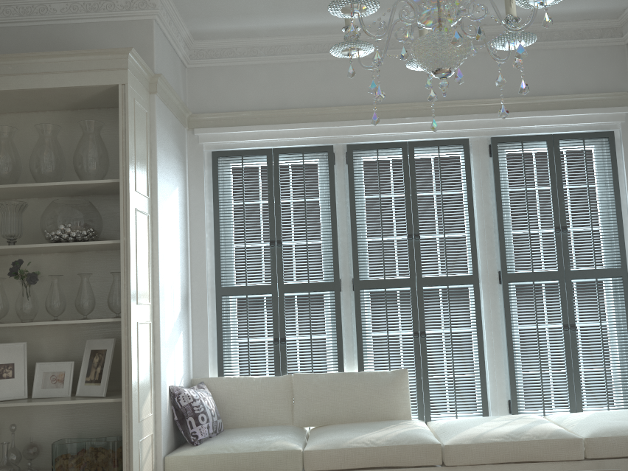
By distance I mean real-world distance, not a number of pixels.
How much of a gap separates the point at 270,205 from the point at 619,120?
2538 millimetres

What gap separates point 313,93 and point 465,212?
1.37m

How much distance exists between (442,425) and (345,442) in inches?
29.4

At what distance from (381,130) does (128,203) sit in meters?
1.96

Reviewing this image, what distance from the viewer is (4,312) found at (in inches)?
142

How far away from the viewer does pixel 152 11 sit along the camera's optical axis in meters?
3.93

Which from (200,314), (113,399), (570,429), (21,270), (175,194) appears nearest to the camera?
(113,399)

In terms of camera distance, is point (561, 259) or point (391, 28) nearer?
point (391, 28)

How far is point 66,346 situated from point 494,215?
2.90 metres

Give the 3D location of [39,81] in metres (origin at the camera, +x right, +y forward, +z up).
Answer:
(-1.46, 3.52, 0.82)

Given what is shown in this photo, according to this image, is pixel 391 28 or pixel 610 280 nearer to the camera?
pixel 391 28

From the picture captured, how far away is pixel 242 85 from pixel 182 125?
0.54 metres

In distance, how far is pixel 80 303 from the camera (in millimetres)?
3563

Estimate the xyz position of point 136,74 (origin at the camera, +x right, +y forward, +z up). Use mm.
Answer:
(-984, 3660, 897)

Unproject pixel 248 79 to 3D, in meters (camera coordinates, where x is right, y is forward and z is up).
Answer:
(-0.47, 4.73, 1.12)

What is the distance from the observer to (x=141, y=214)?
3.64 metres

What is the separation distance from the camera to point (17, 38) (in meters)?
3.98

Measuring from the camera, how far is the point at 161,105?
4.03 metres

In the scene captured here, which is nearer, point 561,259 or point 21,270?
point 21,270

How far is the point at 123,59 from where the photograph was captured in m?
3.51

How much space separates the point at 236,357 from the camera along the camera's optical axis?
448 centimetres

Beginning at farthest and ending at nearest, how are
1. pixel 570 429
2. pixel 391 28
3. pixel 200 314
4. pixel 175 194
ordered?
pixel 200 314 → pixel 175 194 → pixel 570 429 → pixel 391 28

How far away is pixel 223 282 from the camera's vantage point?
4544 millimetres
